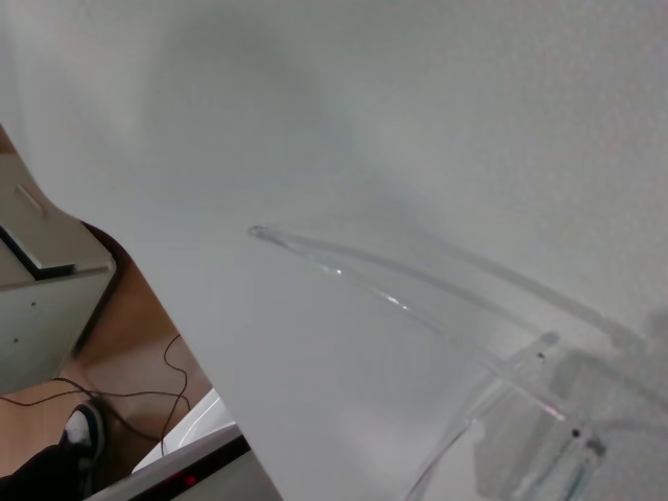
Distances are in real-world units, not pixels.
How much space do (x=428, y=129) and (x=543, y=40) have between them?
0.149ft

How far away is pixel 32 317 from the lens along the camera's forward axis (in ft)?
3.639

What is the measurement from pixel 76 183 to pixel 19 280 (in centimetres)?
84.2

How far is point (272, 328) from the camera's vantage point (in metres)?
0.255

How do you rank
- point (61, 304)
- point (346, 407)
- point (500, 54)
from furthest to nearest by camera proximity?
point (61, 304)
point (346, 407)
point (500, 54)

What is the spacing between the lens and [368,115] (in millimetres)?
229

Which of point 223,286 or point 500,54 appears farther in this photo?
point 223,286

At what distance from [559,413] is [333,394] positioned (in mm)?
83

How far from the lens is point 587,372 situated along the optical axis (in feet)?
0.664

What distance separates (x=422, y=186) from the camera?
0.729ft

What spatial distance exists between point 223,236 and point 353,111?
0.076m

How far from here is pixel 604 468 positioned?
203mm

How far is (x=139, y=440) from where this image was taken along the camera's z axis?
1.235m

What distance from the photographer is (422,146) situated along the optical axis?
0.725 feet

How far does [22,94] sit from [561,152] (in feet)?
0.826

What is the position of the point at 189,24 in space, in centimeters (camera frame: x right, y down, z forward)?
(-6.2, -9.4, 26.1)

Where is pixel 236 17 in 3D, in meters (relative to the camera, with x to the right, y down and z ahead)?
(-0.041, -0.093, 0.251)

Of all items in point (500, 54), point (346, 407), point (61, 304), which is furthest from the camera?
point (61, 304)

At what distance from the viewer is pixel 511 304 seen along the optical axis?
211mm

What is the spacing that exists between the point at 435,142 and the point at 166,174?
12.1 cm

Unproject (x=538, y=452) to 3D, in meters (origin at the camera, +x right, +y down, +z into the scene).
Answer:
(0.065, 0.066, 0.211)

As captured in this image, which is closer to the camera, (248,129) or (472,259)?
(472,259)

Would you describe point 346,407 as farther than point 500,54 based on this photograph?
Yes
